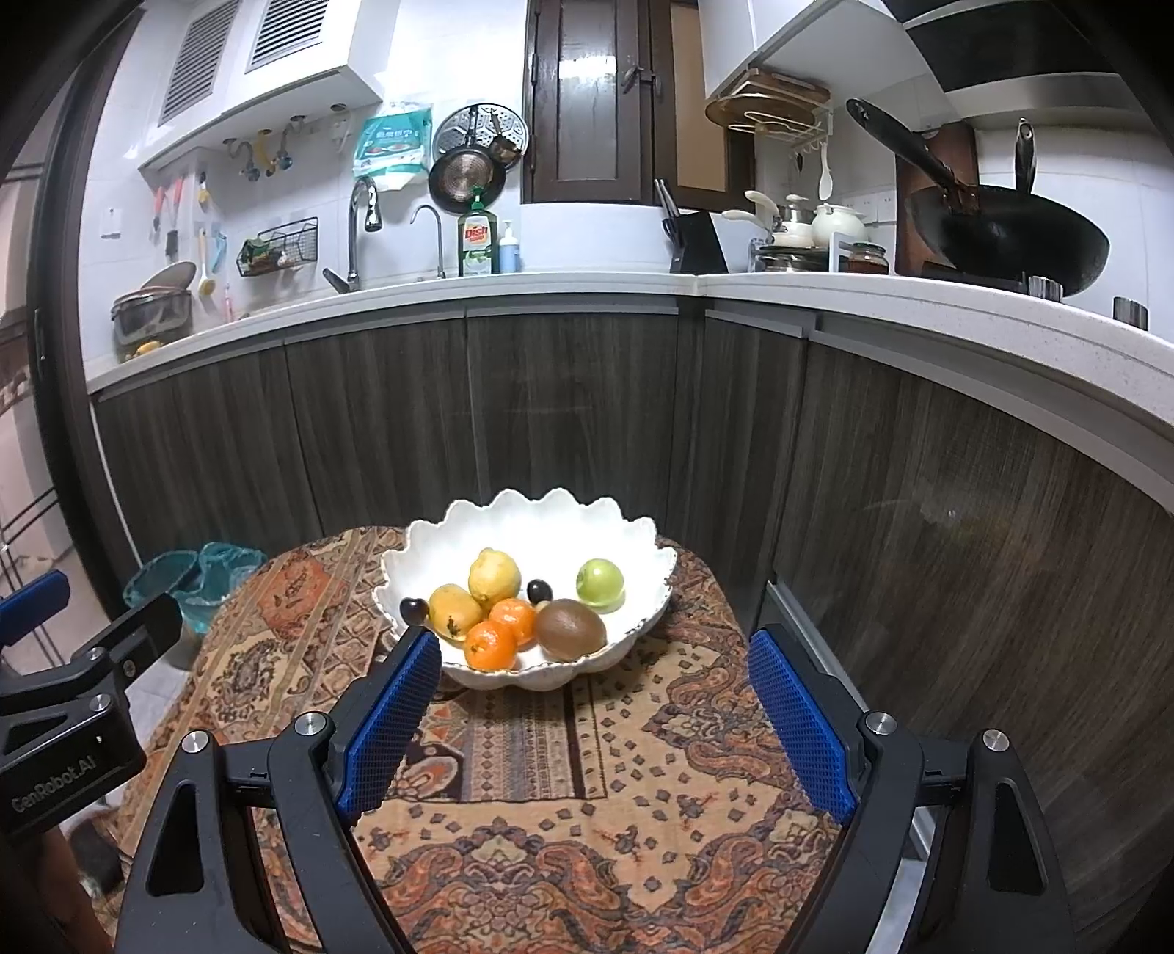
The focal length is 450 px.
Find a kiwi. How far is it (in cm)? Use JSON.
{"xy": [569, 627], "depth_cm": 35.8}
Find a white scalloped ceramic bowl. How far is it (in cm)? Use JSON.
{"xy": [552, 534], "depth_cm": 52.8}
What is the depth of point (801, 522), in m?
0.510
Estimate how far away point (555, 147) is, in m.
1.090
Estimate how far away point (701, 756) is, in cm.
29.2
